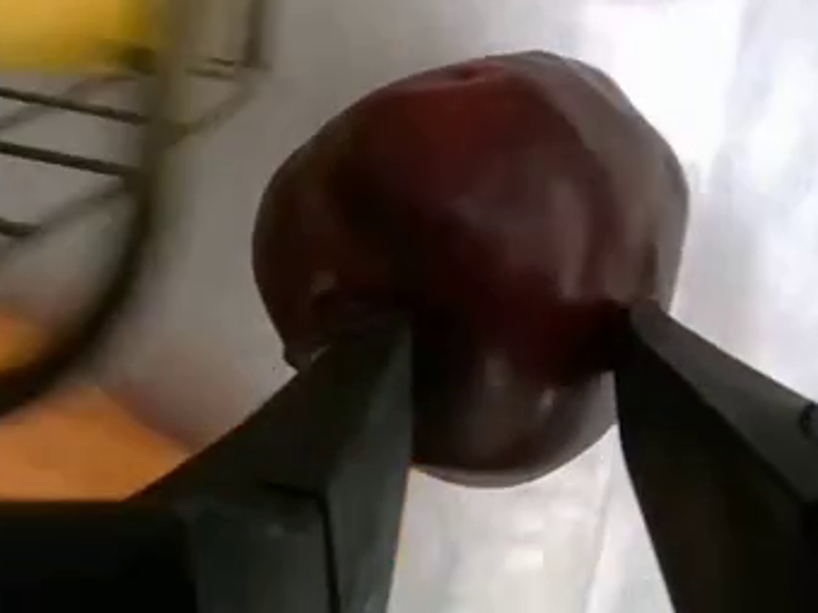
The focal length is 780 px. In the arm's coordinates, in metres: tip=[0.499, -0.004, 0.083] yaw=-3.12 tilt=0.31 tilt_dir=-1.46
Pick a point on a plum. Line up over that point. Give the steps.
Plum: at (476, 252)
Going straight down, the gripper lands at: (511, 341)
Error right in the image ≈ -0.005 m
Error up in the image ≈ 0.014 m
Image right, in the arm's axes = (cos(yaw), sin(yaw)) = (cos(-3.12), sin(-3.12)) = (-1.000, -0.022)
Image up, in the arm's axes = (-sin(yaw), cos(yaw)) = (0.022, -1.000)
Move = error right * image right + error up * image up = -0.005 * (-1.000, -0.022) + 0.014 * (0.022, -1.000) = (0.005, -0.014) m
Goal = tip + move = (0.499, -0.004) + (0.005, -0.014) = (0.504, -0.018) m
Length of the move = sqrt(0.005^2 + (-0.014)^2) = 0.015 m
Lined up before moving (within 0.02 m)? 0.015 < 0.02, so yes
